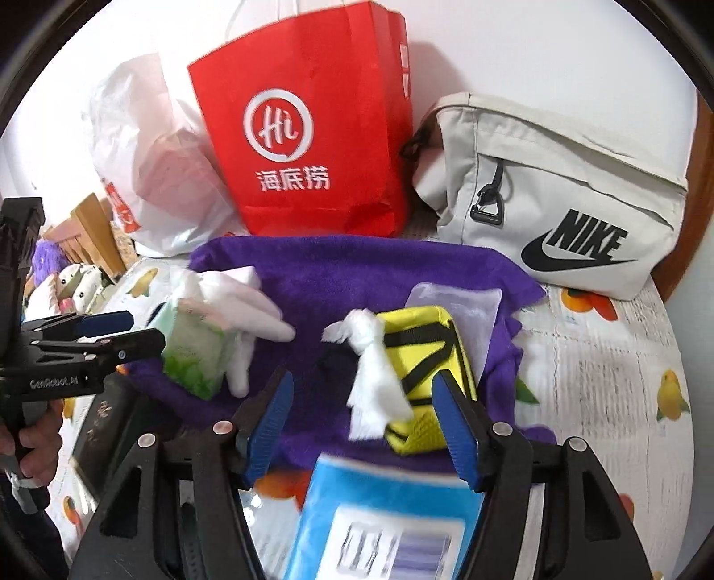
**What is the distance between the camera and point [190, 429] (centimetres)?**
Around 19 cm.

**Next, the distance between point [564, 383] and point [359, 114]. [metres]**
They're about 0.30 m apart.

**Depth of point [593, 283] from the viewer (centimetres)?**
Point [593, 283] sits about 22 cm away.

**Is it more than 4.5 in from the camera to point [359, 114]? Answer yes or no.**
yes

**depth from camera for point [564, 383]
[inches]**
Around 7 in.

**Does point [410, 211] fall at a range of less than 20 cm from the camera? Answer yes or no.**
no

